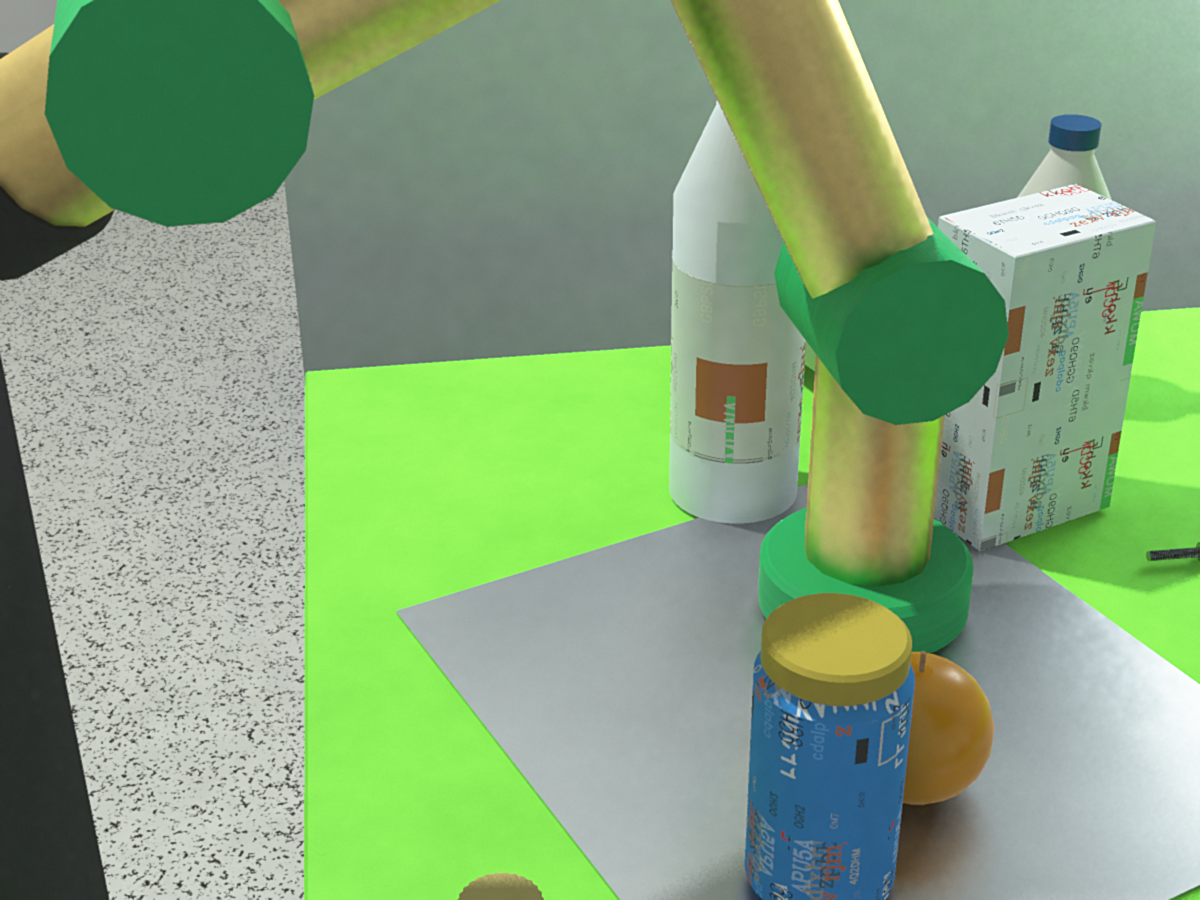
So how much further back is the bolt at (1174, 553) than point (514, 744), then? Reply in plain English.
Estimated 130 millimetres.
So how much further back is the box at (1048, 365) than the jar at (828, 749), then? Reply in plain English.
Estimated 256 millimetres.
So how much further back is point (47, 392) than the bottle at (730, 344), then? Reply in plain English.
Estimated 1916 millimetres.
